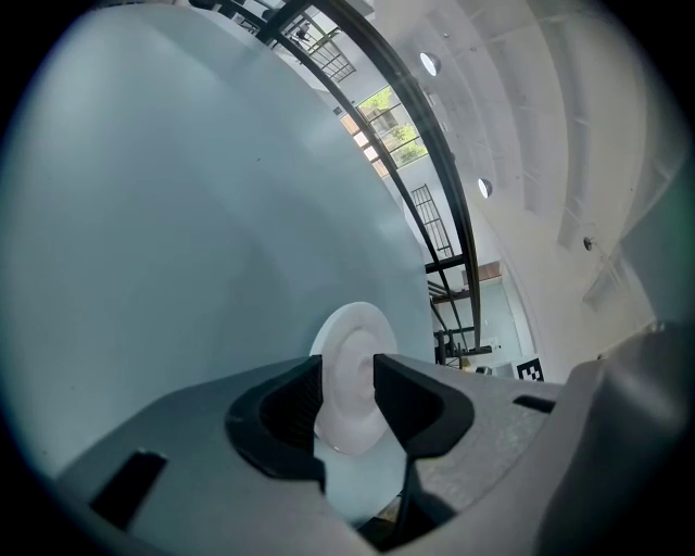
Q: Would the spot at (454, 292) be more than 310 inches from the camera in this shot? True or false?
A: false
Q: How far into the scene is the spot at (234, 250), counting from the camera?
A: That's 103 millimetres.
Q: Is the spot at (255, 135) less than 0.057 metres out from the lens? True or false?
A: false
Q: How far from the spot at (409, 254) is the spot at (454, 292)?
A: Around 4107 millimetres.
